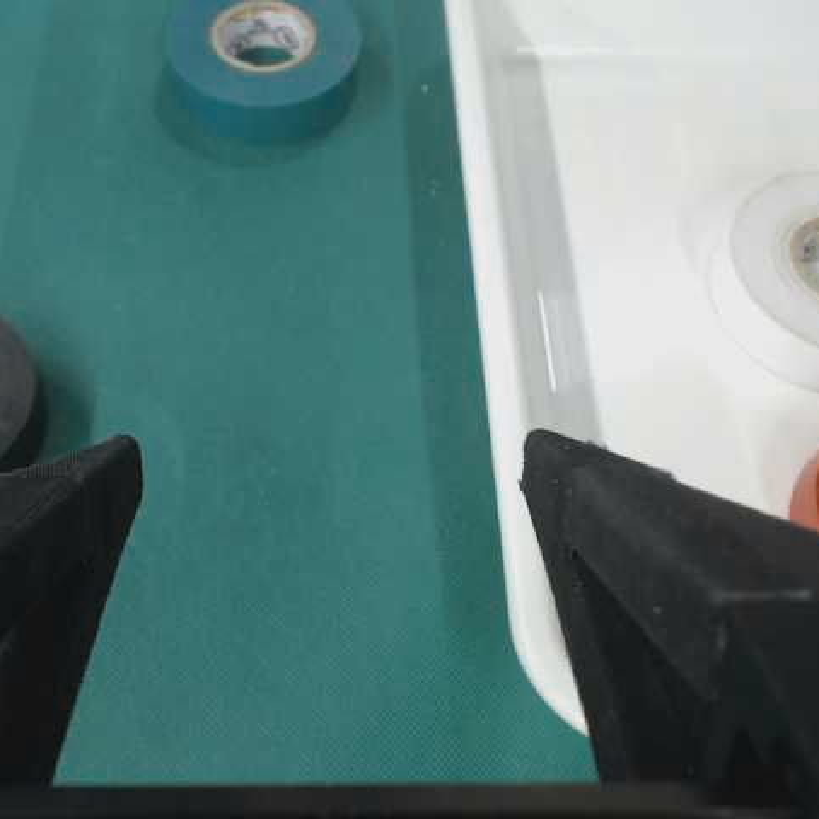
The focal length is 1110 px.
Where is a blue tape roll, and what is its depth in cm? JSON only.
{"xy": [263, 69], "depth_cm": 38.2}
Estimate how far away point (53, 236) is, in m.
0.364
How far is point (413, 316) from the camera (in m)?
0.352
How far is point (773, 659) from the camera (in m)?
0.080
